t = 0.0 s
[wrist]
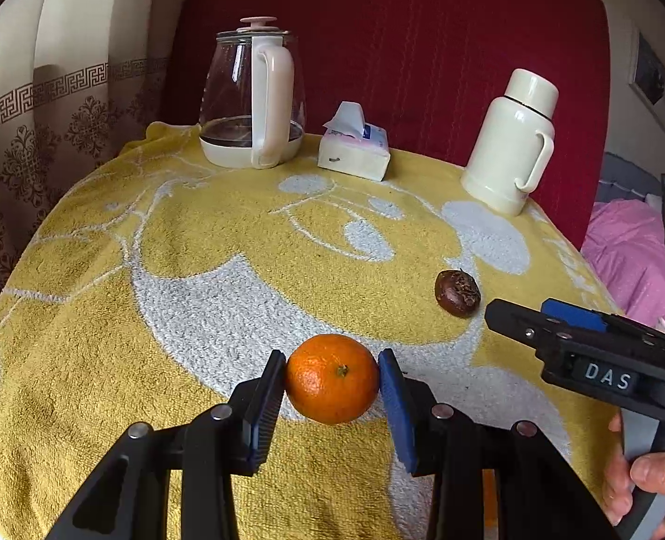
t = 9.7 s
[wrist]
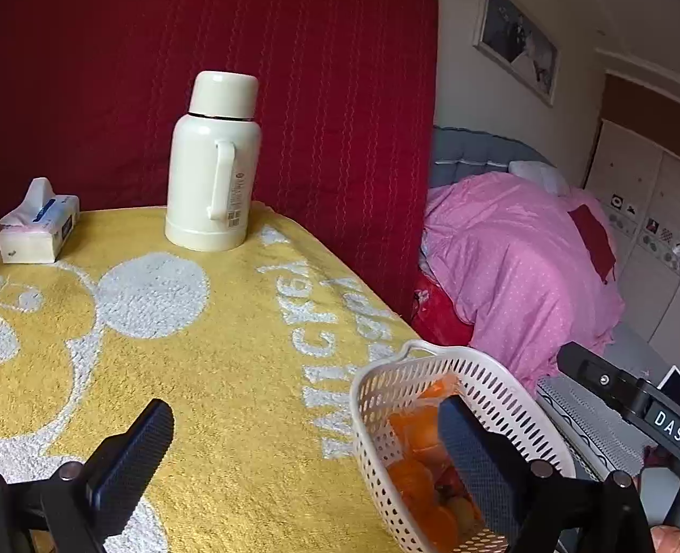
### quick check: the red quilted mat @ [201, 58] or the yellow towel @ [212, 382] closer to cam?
the yellow towel

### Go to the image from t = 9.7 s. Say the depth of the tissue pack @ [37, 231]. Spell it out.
two hundred eighty millimetres

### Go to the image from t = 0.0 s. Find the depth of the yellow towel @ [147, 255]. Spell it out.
one hundred ninety-nine millimetres

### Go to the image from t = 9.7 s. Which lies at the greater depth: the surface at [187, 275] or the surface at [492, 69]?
the surface at [492, 69]

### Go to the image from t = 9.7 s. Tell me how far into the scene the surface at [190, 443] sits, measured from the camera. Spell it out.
one hundred ninety-nine millimetres

